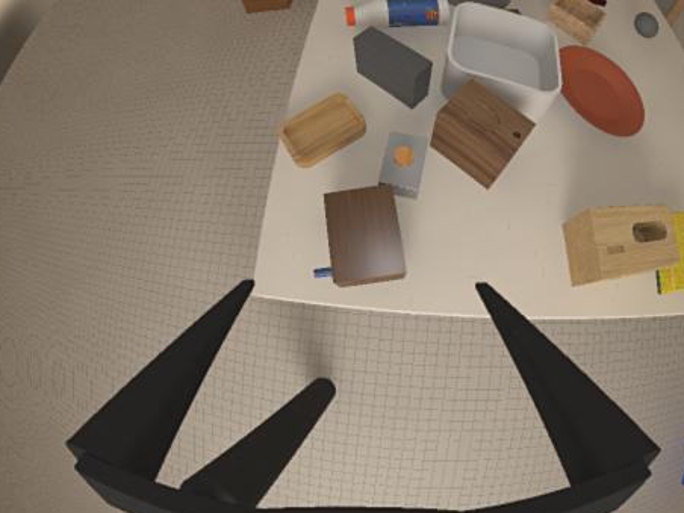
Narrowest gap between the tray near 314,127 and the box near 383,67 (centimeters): 4.7
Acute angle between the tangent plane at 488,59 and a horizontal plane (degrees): 0
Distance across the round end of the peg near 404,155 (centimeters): 2.2
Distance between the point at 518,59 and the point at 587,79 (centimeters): 12.3
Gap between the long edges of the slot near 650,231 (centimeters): 2.3
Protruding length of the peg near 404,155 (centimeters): 0.6
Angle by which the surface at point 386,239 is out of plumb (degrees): 90
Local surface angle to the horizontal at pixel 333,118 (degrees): 0
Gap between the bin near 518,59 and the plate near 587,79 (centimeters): 0.9
